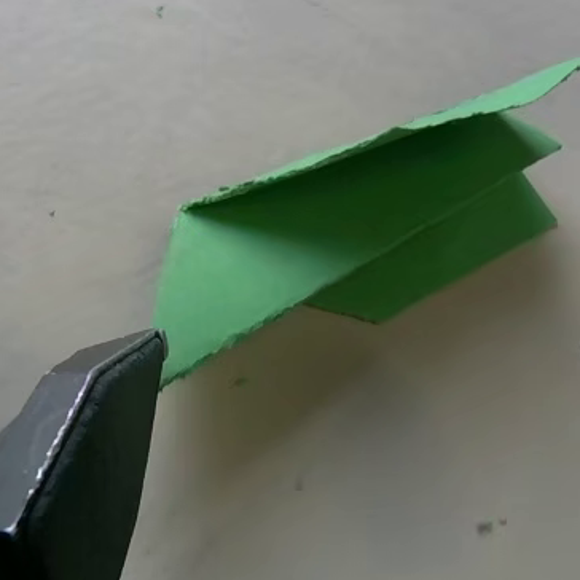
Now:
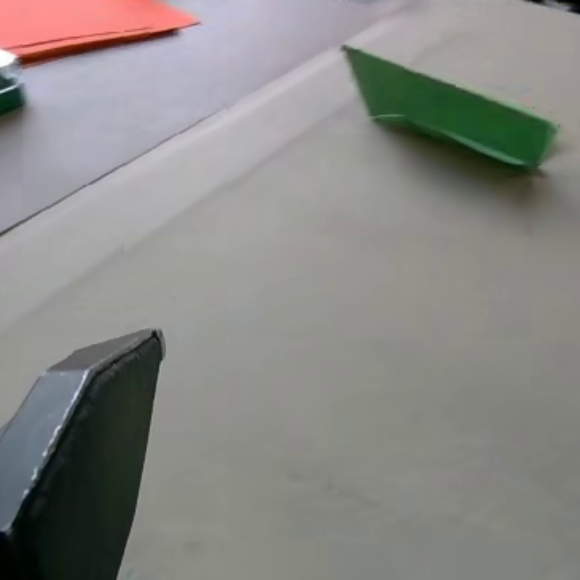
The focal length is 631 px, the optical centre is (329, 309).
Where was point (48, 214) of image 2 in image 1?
out of view
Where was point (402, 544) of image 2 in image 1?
[329, 69]
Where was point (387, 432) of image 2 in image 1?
out of view
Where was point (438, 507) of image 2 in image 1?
[364, 49]
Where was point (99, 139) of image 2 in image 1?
out of view
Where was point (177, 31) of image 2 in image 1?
out of view
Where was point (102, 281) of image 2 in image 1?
out of view
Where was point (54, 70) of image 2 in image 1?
out of view
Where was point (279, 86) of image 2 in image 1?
out of view
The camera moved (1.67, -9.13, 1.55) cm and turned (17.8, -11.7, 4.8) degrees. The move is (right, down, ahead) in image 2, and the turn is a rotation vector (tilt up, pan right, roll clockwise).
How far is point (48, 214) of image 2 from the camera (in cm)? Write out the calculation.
Match in image 1: out of view, so can't triangulate
Depth by eye ~ 31.1 cm
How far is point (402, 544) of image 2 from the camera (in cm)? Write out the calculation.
Match in image 1: (329, 69)
Lens distortion: small
Without the rotation = (329, 69) rotated by (-17.8, 11.7, -4.8) degrees = (445, 269)
Disparity in y = 269 - 544 = -275 px
Pixels from centre = 269 - 309 = -40 px
Depth = (focal length * move down - pixels from centre * move ahead) / disparity = (631 * (-9.13) - (-40) * 1.55) / (-275) = (-5761.03 - (-62)) / (-275) = -5699.03 / (-275) = 20.7 cm
